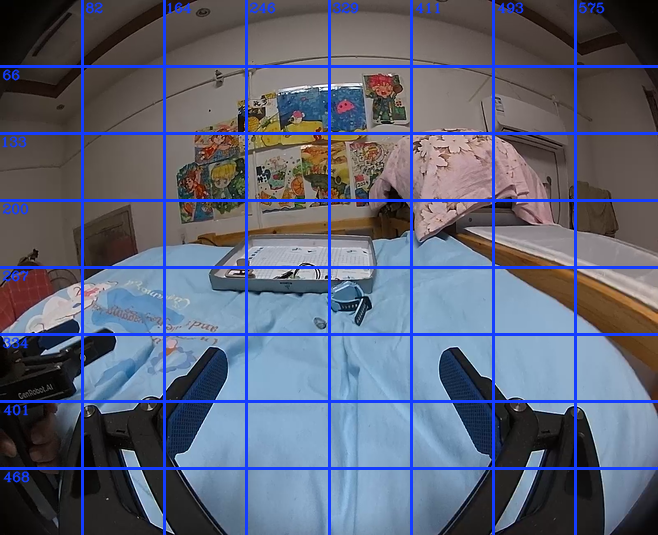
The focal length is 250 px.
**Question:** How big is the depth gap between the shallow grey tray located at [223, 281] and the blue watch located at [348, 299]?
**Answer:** 82 millimetres

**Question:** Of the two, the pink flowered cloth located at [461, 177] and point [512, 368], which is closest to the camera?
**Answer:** Point [512, 368]

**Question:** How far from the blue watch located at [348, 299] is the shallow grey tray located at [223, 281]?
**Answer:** 269 millimetres

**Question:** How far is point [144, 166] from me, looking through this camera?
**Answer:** 1280 millimetres

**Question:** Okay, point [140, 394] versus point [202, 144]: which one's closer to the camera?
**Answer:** Point [140, 394]

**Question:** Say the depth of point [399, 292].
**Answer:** 387 millimetres

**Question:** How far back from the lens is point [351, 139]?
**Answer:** 1275 millimetres

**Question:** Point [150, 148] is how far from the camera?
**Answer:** 1243 millimetres

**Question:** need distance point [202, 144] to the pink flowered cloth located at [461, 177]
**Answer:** 1443 millimetres

